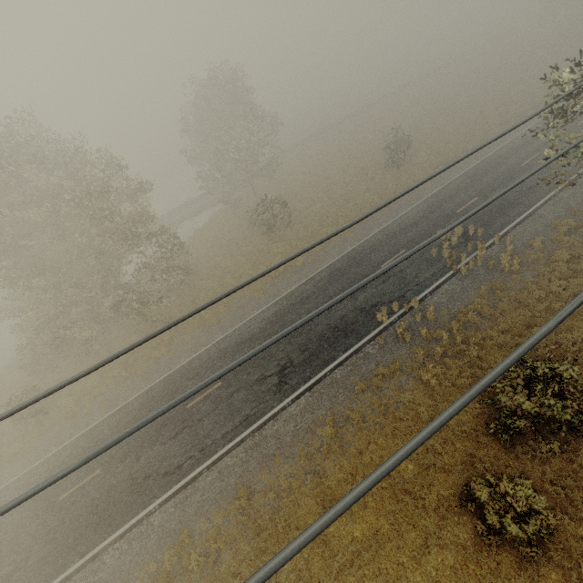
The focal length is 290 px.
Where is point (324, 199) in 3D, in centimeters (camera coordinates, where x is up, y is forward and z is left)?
(946, 3011, -343)

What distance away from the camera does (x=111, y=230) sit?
59.1 feet

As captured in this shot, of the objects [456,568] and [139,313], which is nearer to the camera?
[456,568]

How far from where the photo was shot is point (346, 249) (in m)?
22.9

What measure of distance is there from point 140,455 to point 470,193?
27.8 m

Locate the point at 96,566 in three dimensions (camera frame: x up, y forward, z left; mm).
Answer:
(-11542, 12250, 8211)

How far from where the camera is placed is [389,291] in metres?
17.8

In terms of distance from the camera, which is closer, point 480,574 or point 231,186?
point 480,574

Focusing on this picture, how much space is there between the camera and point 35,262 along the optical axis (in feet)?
62.2

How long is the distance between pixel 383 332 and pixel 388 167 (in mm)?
22411

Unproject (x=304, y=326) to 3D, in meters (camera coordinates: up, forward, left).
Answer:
(-2.16, 17.95, -0.81)

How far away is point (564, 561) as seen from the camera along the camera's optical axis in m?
8.21

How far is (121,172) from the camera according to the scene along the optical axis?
18.6 metres

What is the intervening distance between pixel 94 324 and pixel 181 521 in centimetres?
1549

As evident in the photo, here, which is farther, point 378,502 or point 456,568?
point 378,502

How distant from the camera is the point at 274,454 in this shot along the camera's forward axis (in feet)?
43.3

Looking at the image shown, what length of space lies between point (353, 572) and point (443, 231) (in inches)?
460

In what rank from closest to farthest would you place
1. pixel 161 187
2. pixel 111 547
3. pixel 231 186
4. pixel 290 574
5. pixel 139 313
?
pixel 290 574 < pixel 111 547 < pixel 139 313 < pixel 231 186 < pixel 161 187

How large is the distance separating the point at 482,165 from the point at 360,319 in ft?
63.0

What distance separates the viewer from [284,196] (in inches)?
1364

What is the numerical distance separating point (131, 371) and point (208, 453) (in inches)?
394

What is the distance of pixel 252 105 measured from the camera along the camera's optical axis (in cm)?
2922

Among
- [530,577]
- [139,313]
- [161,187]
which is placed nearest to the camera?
[530,577]
